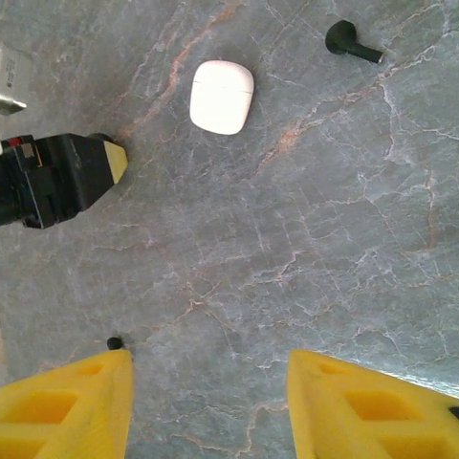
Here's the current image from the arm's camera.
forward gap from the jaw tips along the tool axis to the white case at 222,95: 185 millimetres
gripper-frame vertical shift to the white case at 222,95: 43 millimetres up
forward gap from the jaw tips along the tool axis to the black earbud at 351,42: 149 millimetres
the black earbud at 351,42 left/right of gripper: Right
